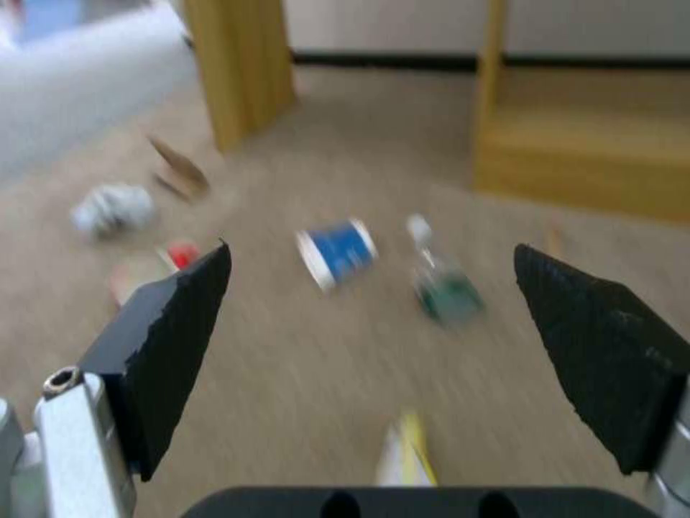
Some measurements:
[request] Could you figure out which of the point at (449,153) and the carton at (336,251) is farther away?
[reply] The point at (449,153) is the farther one.
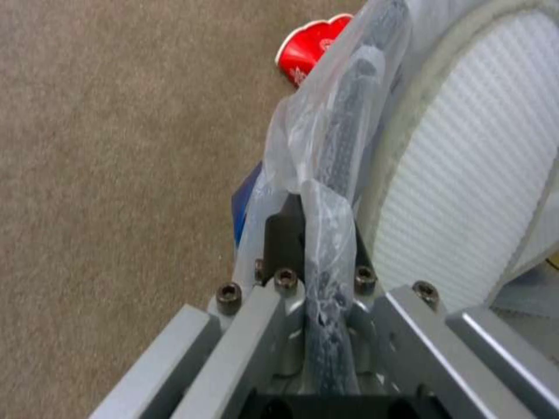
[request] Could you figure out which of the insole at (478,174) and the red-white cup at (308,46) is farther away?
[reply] The red-white cup is the farther one.
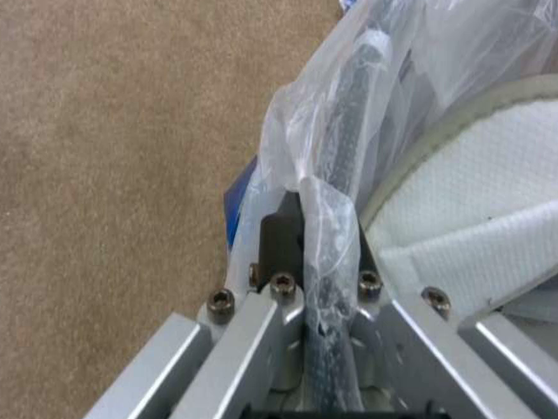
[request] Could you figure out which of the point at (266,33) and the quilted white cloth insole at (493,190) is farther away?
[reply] The point at (266,33) is the farther one.
